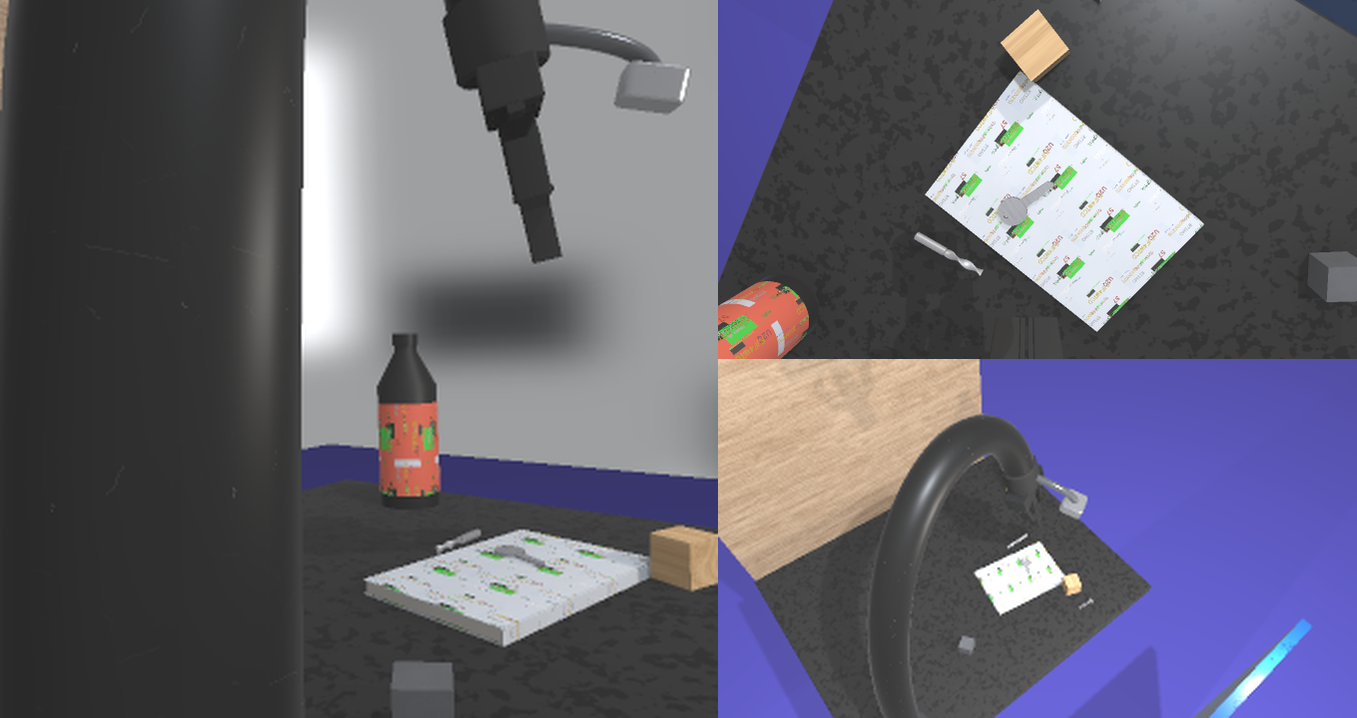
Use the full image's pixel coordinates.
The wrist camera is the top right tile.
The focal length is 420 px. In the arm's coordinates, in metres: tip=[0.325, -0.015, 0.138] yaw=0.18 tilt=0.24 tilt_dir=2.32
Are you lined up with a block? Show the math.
Block: at (1036, 47)
Where the gripper would land: (1064, 172)
Error right in the image ≈ -0.022 m
Error up in the image ≈ 0.096 m
Image right, in the arm's axes = (cos(yaw), sin(yaw)) = (cos(0.18), sin(0.18)) = (0.984, 0.179)
Image up, in the arm's axes = (-sin(yaw), cos(yaw)) = (-0.179, 0.984)
Move = error right × image right + error up × image up = -0.022 × (0.984, 0.179) + 0.096 × (-0.179, 0.984) = (-0.039, 0.091) m
Goal = tip + move = (0.325, -0.015) + (-0.039, 0.091) = (0.286, 0.076) m
Distance to move = √((-0.039)² + 0.091²) = 0.099 m
Lined up (within 0.02 m)? 0.099 ≥ 0.02, so no
